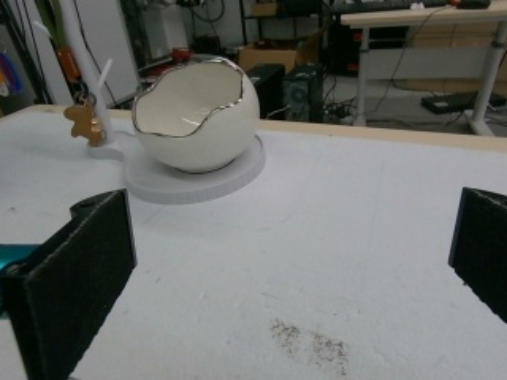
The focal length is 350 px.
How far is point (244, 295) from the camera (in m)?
0.248
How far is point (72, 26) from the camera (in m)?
0.388
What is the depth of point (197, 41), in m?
3.223
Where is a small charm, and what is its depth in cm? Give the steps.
Location: (78, 113)
Opposite edges: (76, 103), (92, 145)
Apparent size = √((92 − 76)² + (145 − 103)²) = 45 px
True size ≈ 5.7 cm
Depth = focal length × true size / apparent size = 350 × 5.7 / 45 = 44.3 cm
